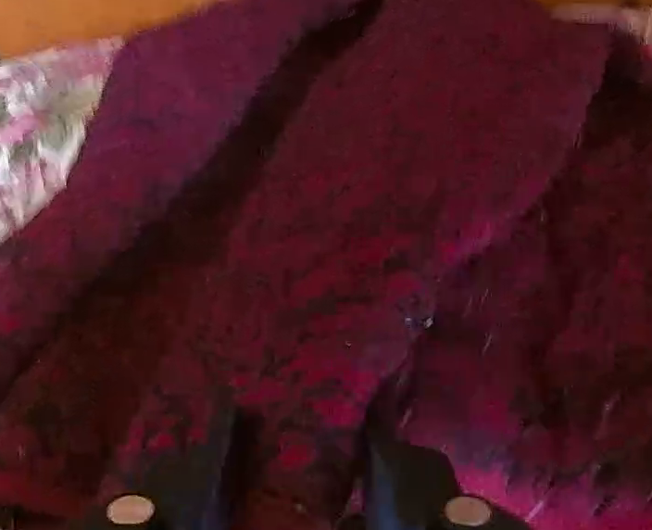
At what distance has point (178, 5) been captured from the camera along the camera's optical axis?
0.561m

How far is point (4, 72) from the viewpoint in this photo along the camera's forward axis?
510 mm

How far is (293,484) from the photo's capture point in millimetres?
105

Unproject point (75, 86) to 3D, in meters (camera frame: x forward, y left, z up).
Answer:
(0.443, 0.216, 0.155)

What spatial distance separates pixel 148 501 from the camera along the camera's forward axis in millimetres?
78

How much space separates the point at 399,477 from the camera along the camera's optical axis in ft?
0.287

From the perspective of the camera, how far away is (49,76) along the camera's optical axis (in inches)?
18.46

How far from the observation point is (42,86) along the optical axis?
0.458 metres

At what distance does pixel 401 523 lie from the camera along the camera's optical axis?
3.02 inches

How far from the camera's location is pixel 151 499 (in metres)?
0.079
